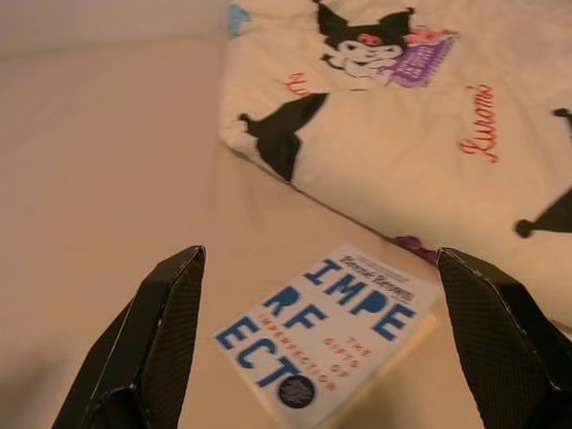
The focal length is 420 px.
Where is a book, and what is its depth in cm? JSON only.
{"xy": [328, 337], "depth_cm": 40.3}
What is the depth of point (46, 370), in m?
0.407
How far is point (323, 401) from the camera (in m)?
0.356
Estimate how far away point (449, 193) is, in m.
0.442
